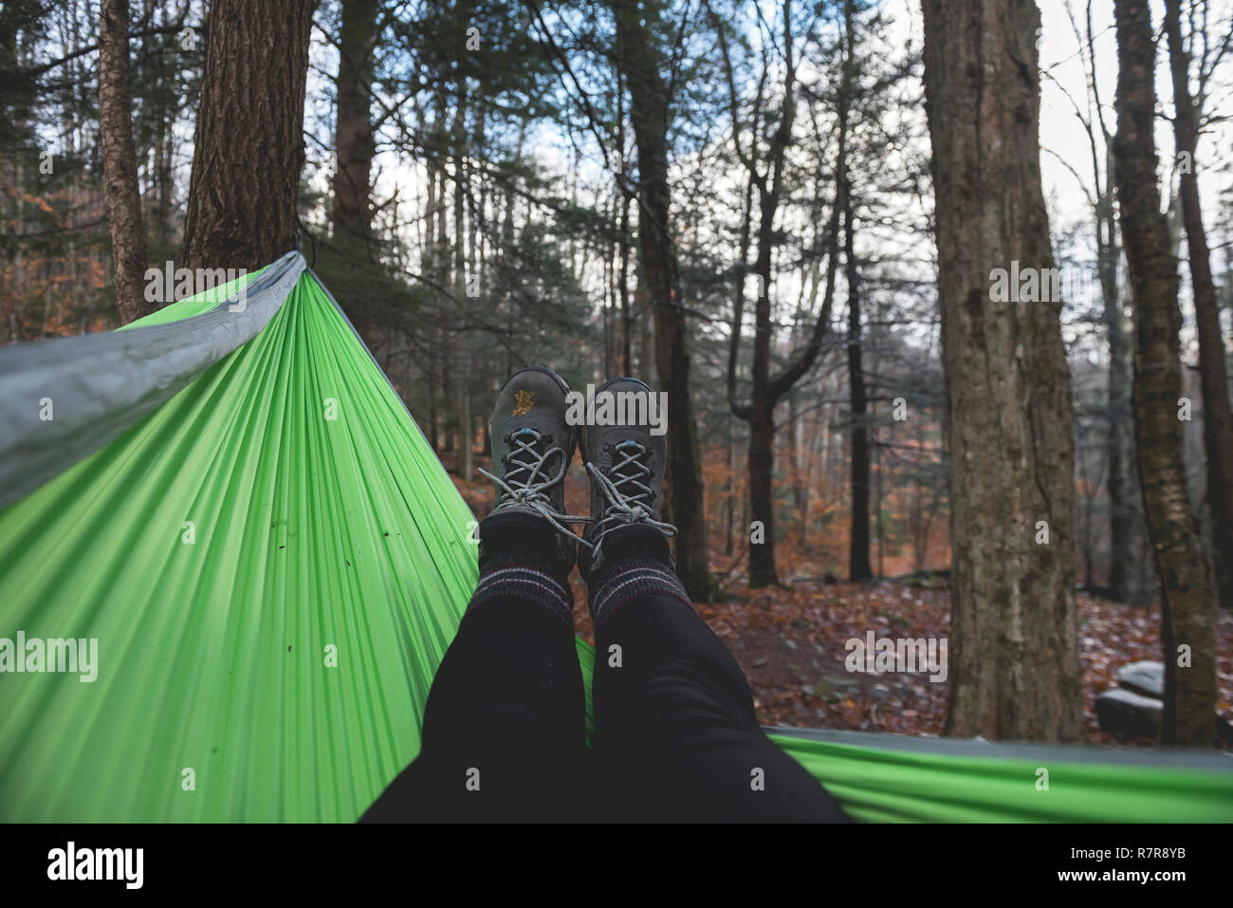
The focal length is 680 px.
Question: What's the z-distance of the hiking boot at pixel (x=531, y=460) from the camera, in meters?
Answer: 0.971 meters

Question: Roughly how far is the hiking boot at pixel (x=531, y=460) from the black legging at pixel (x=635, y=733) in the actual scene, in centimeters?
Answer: 48.4 centimeters

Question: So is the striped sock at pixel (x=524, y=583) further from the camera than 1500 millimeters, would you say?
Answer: No

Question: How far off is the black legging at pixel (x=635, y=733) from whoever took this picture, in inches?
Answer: 22.2 inches

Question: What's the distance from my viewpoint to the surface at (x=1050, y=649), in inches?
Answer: 35.2 inches

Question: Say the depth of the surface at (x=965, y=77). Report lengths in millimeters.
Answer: 945 millimeters

